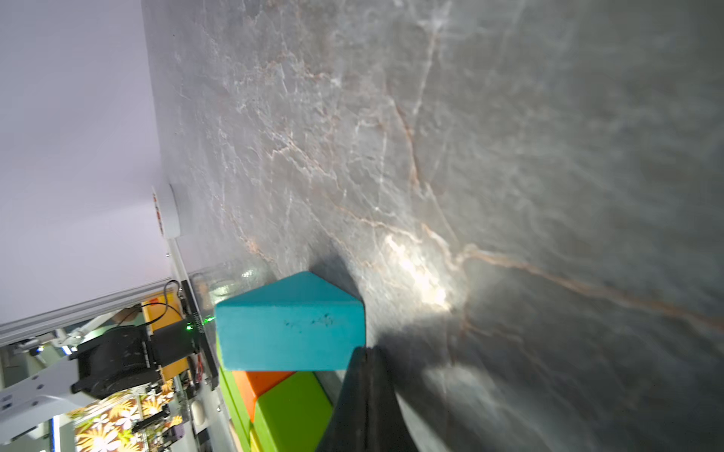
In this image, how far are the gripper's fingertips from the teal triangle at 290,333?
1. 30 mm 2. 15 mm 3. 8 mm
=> 1.
